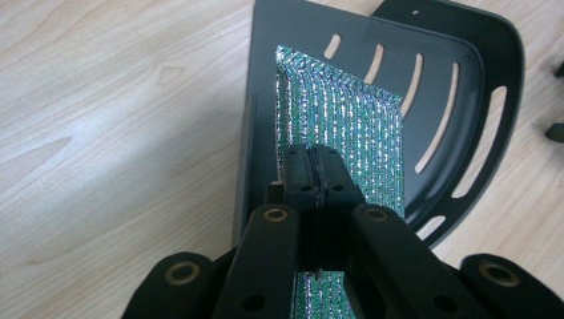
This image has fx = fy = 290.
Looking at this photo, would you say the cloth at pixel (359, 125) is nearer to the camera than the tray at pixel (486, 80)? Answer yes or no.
yes
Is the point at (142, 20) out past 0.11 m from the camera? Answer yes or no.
yes
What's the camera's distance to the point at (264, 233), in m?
About 0.067 m from the camera.
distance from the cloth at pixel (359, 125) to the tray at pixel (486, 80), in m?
My estimate is 0.186 m.
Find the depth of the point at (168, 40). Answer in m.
Roughly 0.205 m.
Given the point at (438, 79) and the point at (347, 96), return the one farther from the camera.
The point at (438, 79) is the farther one.
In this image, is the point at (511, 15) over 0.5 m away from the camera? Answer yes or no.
no
